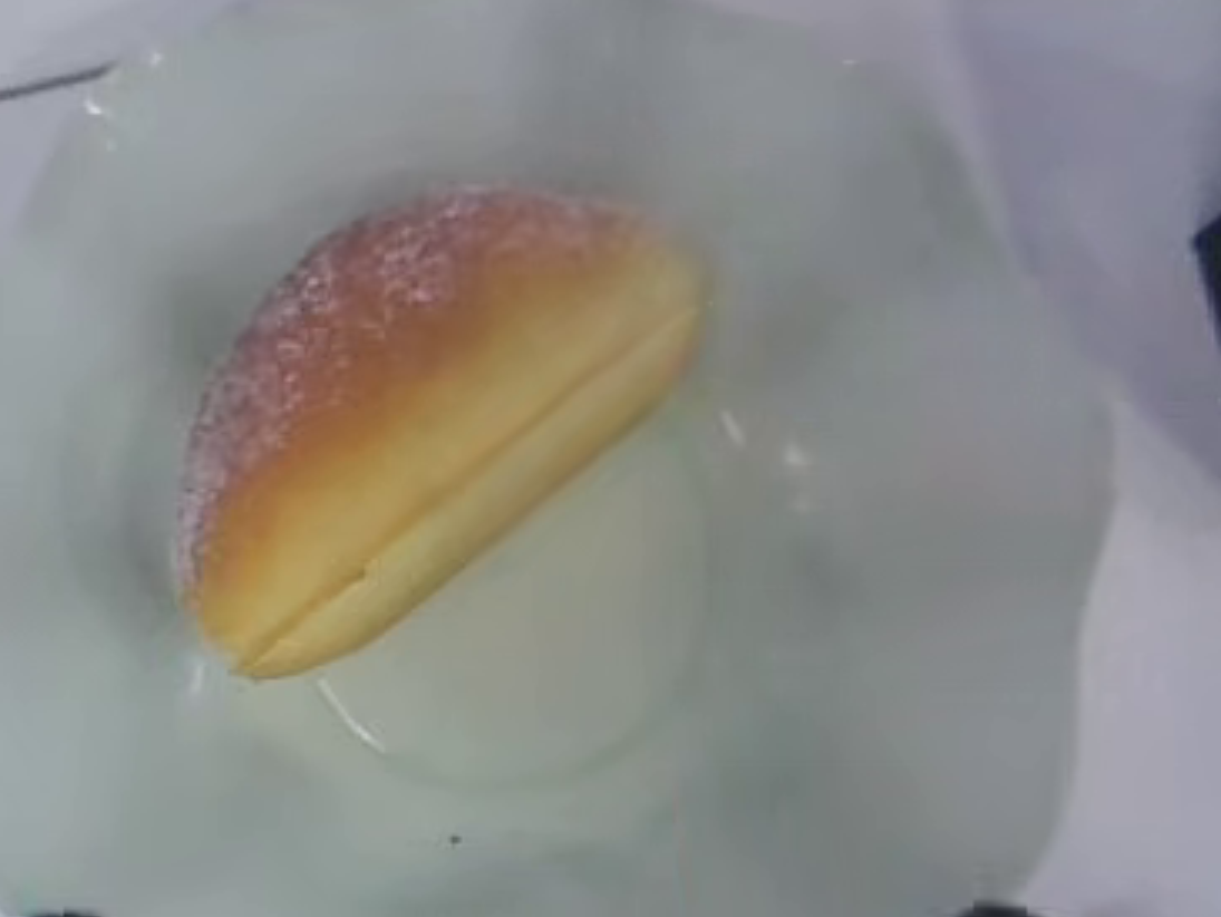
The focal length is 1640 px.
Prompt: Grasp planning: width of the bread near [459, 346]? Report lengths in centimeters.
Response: Close to 6.0 cm.

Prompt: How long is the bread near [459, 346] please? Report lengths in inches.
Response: Maybe 4.2 in.

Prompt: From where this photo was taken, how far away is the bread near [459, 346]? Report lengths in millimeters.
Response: Somewhere near 291 mm.

